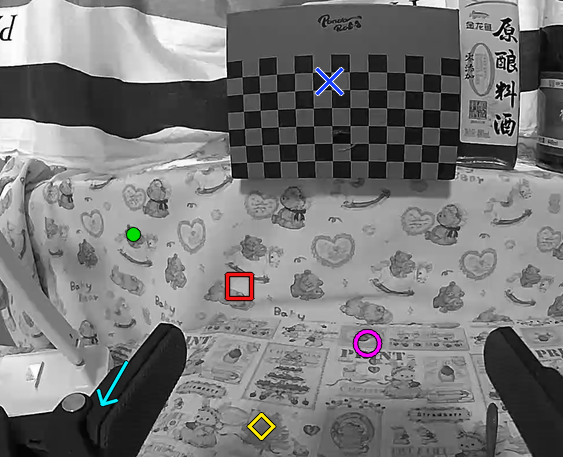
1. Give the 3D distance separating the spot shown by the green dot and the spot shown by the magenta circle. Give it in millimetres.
About 249 millimeters
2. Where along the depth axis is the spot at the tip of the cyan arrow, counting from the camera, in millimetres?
About 69 millimeters
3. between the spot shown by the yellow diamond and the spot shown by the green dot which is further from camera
The spot shown by the green dot
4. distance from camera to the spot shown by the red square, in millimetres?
About 330 millimeters
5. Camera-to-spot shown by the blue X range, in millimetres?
About 234 millimeters
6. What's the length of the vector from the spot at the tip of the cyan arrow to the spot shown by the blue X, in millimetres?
About 233 millimeters
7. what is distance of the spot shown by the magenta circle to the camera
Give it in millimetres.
About 289 millimeters
